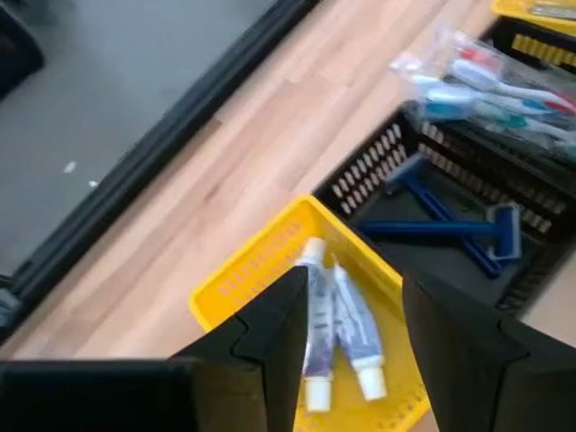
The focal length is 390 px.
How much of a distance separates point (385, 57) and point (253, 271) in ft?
0.853

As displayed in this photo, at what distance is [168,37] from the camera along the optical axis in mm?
1886

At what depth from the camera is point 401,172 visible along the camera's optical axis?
1.022ft

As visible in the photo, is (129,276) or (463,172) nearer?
(463,172)

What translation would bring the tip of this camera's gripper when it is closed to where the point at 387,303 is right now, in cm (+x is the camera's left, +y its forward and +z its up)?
(-5.3, 17.0, -4.3)

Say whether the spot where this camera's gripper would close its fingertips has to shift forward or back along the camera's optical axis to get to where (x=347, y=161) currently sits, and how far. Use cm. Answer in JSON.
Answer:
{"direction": "forward", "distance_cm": 17.5}

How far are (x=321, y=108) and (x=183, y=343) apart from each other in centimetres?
24.6

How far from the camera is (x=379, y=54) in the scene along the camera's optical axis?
0.392 metres

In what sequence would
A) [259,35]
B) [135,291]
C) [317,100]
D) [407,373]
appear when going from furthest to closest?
1. [259,35]
2. [317,100]
3. [135,291]
4. [407,373]

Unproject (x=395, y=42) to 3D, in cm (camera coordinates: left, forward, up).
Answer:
(-11.1, 39.4, 18.0)

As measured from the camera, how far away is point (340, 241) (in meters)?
0.272

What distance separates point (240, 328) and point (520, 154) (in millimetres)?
254

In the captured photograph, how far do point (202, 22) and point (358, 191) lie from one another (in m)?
1.871

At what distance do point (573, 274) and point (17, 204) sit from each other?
188.2 cm

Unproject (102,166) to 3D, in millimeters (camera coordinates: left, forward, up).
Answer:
(734, 1614, 198)

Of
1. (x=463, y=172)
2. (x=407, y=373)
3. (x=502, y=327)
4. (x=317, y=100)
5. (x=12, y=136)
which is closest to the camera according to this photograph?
(x=502, y=327)

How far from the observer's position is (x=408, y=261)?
291 mm

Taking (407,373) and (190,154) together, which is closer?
(407,373)

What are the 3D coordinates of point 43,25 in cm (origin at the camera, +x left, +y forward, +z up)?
(130.2, 219.6, 102.0)

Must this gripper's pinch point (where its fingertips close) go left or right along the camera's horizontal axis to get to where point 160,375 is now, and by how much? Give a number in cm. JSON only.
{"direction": "left", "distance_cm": 3.1}

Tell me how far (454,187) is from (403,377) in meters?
0.152

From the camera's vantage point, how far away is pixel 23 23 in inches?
87.49

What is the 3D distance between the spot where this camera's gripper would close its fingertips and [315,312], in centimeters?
16.0

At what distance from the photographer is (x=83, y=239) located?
0.376 metres

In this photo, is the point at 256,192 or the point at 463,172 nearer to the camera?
the point at 463,172

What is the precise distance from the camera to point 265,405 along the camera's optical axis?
0.204 feet

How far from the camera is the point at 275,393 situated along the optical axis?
0.224ft
